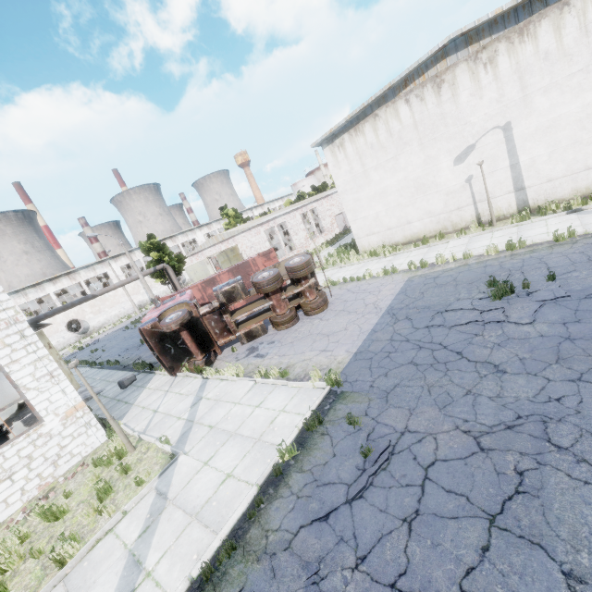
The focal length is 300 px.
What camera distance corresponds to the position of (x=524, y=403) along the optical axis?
5328 millimetres

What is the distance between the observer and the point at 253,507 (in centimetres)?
562

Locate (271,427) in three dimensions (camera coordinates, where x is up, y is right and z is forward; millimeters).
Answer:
(-3380, -629, 7590)

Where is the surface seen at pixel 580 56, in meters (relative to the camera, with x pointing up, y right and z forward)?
(9.57, 11.39, 11.85)

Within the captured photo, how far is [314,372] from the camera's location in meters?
8.76

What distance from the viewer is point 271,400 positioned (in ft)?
28.8

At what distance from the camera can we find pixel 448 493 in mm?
4469

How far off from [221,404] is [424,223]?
1532cm

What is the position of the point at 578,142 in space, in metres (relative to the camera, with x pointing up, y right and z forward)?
(6.68, 12.34, 12.92)

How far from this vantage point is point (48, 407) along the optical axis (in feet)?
31.8

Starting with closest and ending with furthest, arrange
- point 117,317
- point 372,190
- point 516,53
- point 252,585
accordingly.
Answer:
point 252,585 < point 516,53 < point 372,190 < point 117,317

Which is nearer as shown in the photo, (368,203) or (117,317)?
(368,203)

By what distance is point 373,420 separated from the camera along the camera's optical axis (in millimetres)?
6426

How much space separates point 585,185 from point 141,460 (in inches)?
814

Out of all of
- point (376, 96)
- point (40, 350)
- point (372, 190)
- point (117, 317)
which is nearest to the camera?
point (40, 350)

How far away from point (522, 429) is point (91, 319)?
5374cm

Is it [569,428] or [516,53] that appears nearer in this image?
[569,428]

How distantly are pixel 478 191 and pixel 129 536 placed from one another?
63.6 feet

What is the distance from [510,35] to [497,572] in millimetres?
18338

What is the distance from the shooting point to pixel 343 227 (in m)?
37.5

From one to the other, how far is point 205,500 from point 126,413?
7.96 metres

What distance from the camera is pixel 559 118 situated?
12930 mm

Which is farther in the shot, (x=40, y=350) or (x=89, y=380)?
(x=89, y=380)
